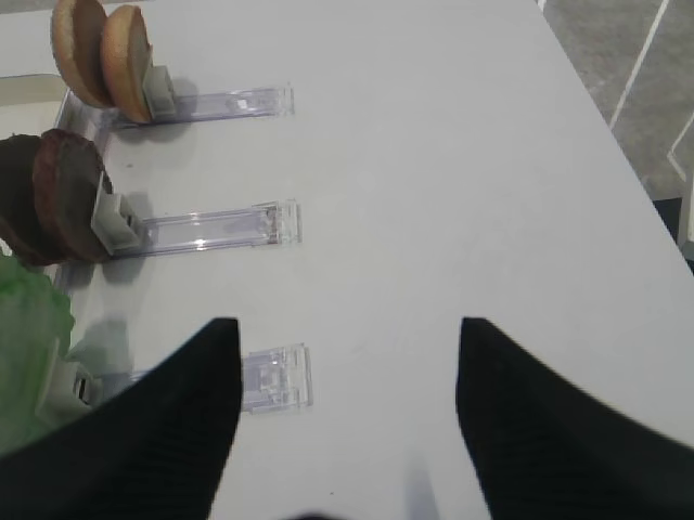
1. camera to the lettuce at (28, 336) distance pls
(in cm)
Maybe 24.7 cm.
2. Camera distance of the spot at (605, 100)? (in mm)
Around 1613 mm.
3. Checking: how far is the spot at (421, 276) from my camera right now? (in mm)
Its depth is about 356 mm.
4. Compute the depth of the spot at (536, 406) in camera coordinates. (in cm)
Approximately 8.2 cm.
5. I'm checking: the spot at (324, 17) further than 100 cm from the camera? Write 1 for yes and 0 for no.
0
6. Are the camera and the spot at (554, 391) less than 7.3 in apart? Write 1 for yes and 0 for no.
1
